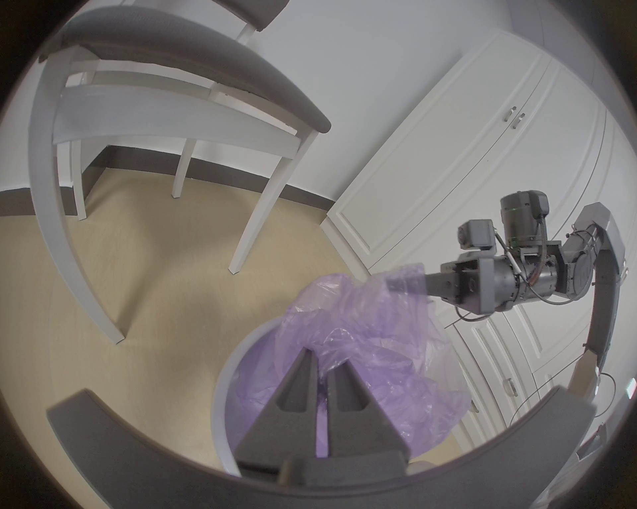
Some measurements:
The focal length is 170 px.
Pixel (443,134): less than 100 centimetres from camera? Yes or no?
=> Yes
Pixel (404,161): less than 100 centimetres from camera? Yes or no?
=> Yes
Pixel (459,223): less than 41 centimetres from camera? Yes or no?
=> No
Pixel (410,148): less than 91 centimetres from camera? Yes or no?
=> Yes
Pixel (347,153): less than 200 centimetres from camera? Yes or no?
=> Yes
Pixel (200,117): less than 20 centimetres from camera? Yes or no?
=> Yes
